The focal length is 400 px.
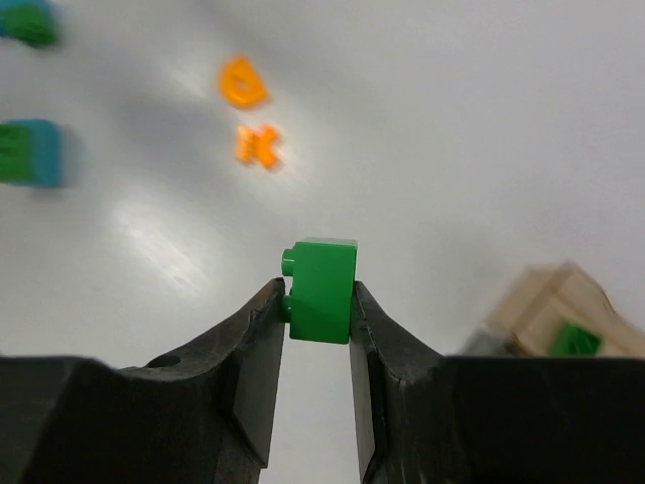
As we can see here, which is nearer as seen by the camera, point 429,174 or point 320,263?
point 320,263

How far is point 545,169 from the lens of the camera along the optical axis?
389mm

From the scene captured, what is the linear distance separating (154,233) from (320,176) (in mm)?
172

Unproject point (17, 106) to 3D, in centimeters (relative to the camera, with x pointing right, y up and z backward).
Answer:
(-31.1, 13.3, -38.9)

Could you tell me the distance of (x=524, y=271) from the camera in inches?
15.18

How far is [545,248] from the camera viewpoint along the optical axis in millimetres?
387

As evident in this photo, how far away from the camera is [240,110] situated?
38.9 centimetres

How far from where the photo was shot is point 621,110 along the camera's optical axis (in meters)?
0.39

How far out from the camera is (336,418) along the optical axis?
1.256 ft

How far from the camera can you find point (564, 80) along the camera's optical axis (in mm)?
391

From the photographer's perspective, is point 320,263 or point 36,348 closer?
point 320,263

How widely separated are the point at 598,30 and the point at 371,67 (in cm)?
23.1

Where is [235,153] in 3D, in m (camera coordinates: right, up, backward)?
(-0.093, 0.085, -0.388)

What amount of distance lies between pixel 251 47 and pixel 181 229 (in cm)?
19.2

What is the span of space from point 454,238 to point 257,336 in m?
0.32

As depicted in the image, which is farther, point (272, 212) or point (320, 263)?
point (272, 212)

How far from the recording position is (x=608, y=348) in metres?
0.38
